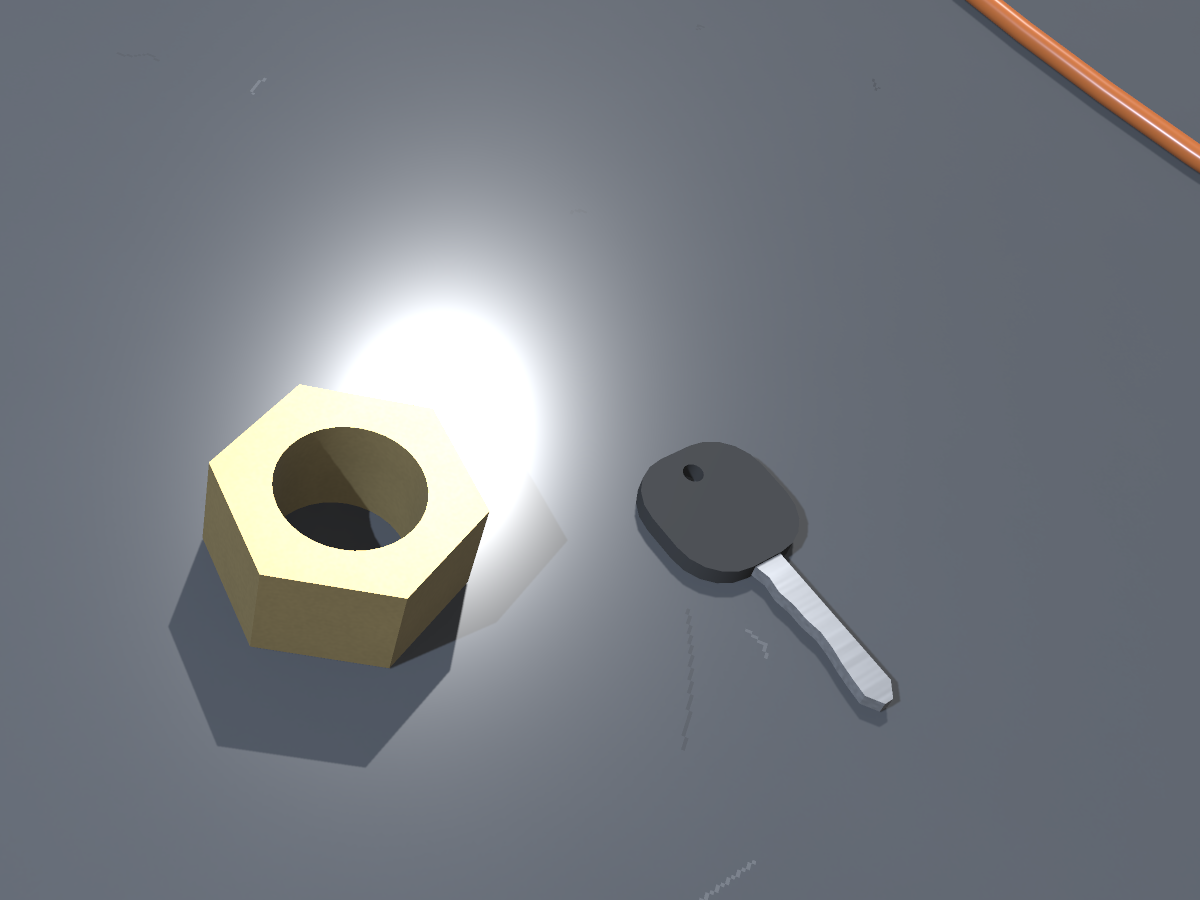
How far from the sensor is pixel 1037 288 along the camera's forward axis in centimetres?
36.0

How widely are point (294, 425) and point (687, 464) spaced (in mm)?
75

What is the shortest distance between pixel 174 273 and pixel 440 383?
54 mm

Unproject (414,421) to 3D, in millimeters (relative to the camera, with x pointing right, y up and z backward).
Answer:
(-31, 5, -267)

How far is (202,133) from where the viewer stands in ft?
1.078

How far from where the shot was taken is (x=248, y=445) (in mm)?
256

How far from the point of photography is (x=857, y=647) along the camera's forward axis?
281 millimetres

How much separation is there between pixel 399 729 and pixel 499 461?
2.30 inches

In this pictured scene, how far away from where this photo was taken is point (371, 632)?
0.252 meters

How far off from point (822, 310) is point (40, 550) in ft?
0.538

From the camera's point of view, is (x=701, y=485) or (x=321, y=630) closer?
(x=321, y=630)

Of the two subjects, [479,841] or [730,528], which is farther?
[730,528]

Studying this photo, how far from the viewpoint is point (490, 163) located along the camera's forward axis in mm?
343

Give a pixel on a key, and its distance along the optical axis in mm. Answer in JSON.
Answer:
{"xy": [746, 542], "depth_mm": 290}

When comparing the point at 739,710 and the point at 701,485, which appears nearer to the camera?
the point at 739,710

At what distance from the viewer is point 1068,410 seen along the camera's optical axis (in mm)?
337

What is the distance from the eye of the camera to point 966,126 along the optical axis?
0.393m

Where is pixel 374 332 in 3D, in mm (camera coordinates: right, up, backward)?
(-42, 22, -305)
